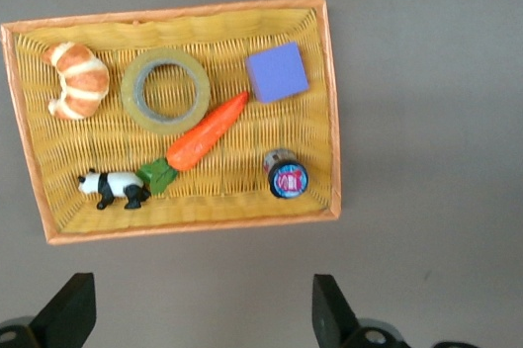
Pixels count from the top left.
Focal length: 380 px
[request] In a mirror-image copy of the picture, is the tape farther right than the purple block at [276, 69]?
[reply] Yes
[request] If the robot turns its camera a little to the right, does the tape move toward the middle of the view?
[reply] No
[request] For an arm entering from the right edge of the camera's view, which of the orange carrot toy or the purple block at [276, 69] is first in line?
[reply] The purple block
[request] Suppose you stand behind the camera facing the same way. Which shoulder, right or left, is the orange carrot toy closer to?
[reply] Left
